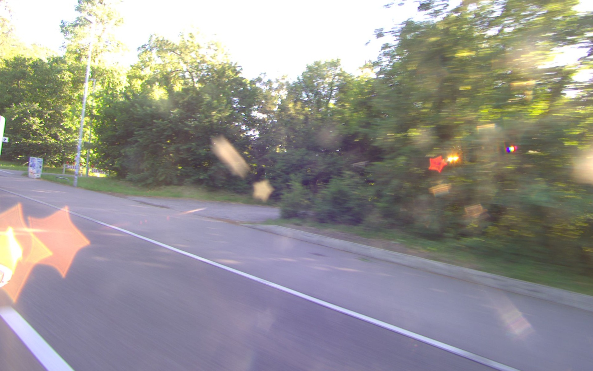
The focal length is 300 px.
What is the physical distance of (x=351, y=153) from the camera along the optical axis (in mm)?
21440

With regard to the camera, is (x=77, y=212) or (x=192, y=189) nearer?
(x=77, y=212)

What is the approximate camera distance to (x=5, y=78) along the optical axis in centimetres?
4233

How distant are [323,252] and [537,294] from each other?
504cm

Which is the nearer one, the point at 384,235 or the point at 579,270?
the point at 579,270

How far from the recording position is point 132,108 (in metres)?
23.9

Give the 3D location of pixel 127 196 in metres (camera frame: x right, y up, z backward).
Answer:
(-10.05, -0.17, -17.99)

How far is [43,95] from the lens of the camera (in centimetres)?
3533

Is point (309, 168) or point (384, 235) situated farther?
point (309, 168)

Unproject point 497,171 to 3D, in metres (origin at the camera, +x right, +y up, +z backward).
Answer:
(6.35, 0.68, -9.71)

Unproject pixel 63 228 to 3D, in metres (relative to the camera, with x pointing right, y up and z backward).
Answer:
(-5.45, -0.77, -7.09)

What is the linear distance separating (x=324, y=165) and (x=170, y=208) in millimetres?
9522

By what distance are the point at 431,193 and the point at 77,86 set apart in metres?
42.2

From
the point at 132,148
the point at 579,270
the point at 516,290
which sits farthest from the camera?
the point at 132,148

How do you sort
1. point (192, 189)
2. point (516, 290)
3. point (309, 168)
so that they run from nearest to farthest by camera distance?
point (516, 290) < point (309, 168) < point (192, 189)

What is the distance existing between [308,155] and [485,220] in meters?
14.0

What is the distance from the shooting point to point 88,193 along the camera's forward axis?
1699 centimetres

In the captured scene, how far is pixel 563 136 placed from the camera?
6544mm

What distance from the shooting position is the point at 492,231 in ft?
32.8

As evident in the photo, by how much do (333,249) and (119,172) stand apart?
25.1 metres

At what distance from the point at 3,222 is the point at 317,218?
30.4 ft

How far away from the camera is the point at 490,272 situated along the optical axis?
7593 mm

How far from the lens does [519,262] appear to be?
8215mm
